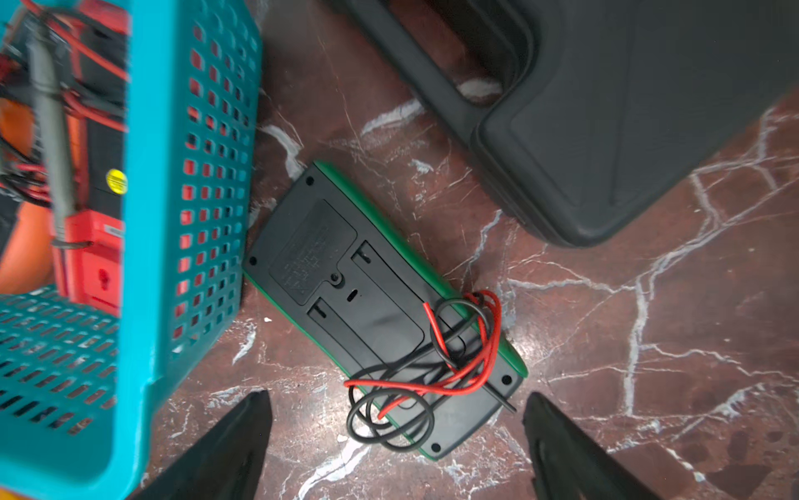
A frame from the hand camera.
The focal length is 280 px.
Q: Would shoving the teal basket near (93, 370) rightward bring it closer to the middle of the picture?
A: yes
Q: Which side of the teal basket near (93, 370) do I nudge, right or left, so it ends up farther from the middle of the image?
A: right
